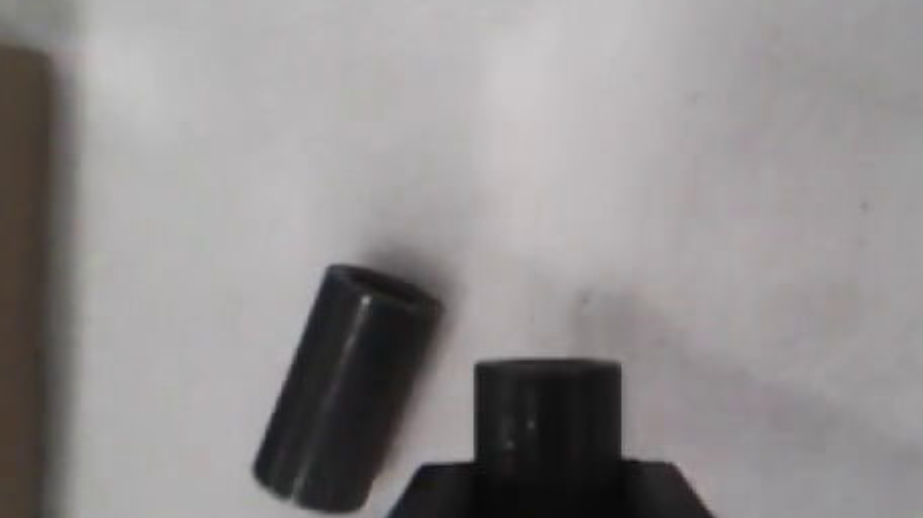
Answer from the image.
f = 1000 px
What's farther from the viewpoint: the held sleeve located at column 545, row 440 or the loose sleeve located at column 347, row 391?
loose sleeve

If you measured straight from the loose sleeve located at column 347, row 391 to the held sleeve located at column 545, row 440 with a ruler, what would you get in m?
0.036

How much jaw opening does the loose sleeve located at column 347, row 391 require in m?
0.017

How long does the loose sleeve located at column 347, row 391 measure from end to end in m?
0.034

